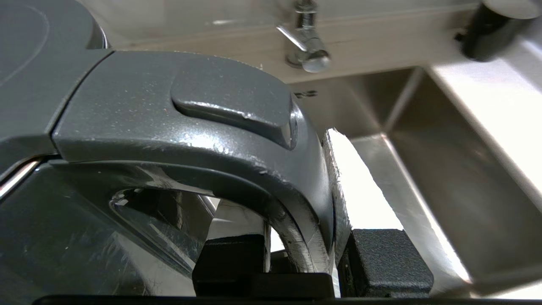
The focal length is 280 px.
In this photo, of the spot at [496, 245] and the spot at [436, 130], the one closer to the camera is the spot at [496, 245].
Of the spot at [484, 277] and the spot at [404, 99], the one farther from the camera is the spot at [404, 99].
Seen from the camera, the spot at [499, 230] lies at a depth of 0.445 m.
Measured point to point, the spot at [499, 230] and the spot at [496, 245] are 0.029 m apart.
The spot at [425, 231] sits 0.575 m from the camera.
The depth of the spot at [452, 173] is 0.519 m.
